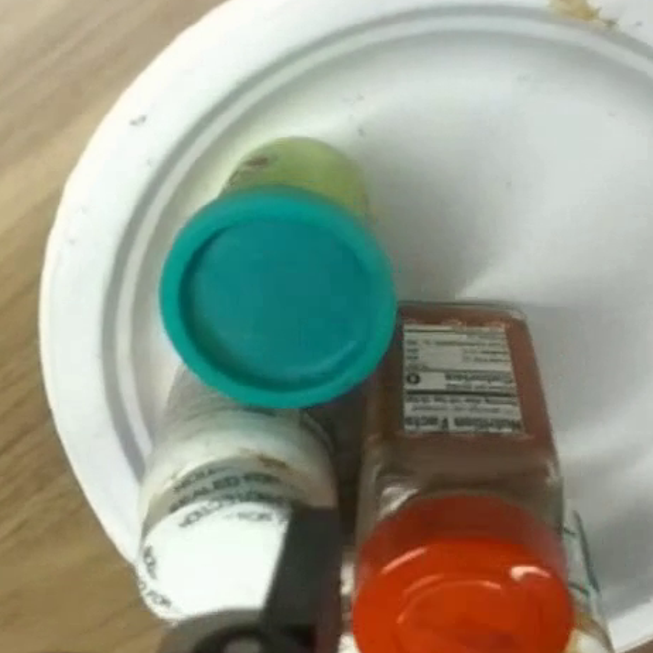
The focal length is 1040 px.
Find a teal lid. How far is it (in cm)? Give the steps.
Location: (280, 300)
Edges: (160, 297), (395, 297)
Apparent size = 395 − 160 = 235 px
True size ≈ 5.0 cm
Depth = focal length × true size / apparent size = 1040 × 5.0 / 235 = 22.1 cm
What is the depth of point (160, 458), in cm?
23.6
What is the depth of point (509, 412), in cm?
23.3
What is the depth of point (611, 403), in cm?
30.0
